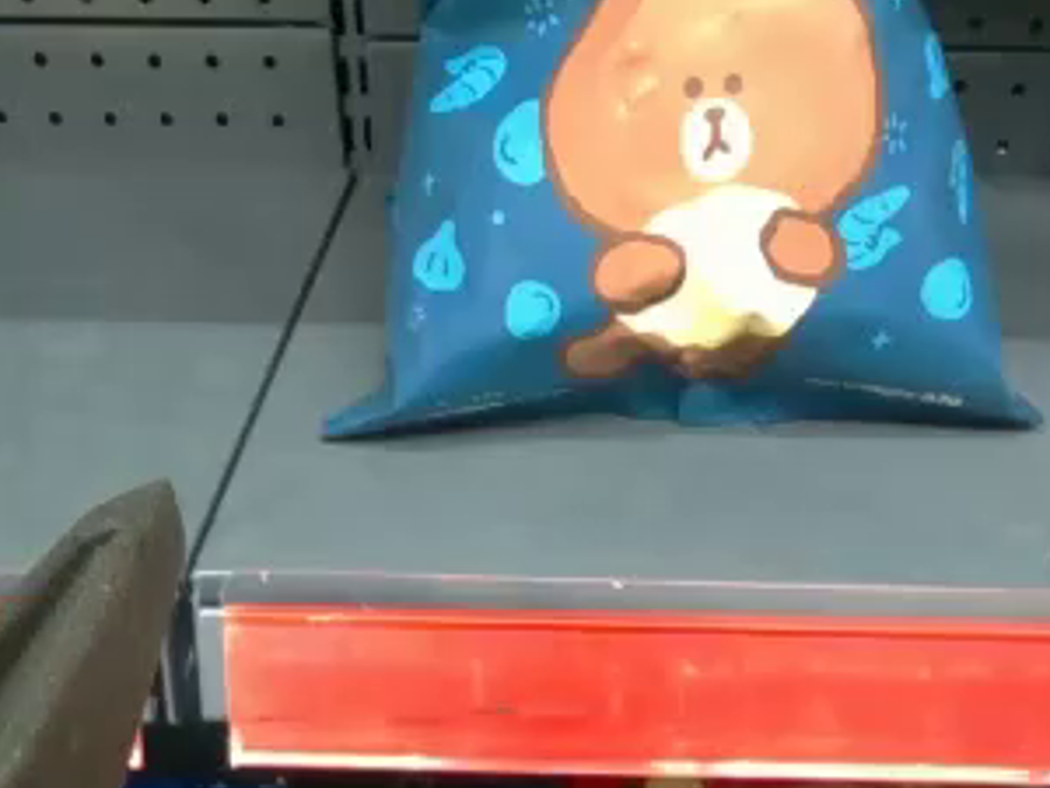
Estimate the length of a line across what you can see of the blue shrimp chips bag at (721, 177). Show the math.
Real size: about 15.1 cm
Endpoints: (400, 183), (970, 174)
Apparent size = sqrt((970 - 400)^2 + (183 - 174)^2) = 570 px
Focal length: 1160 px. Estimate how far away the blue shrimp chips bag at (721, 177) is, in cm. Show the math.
Depth = focal length * real size / apparent size = 1160 * 15.1 / 570 = 30.7 cm
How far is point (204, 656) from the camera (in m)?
0.282
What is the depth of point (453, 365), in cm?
30.1
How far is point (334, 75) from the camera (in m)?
0.471
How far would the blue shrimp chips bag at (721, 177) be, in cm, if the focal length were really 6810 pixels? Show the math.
Depth = focal length * real size / apparent size = 6810 * 15.1 / 570 = 180.4 cm
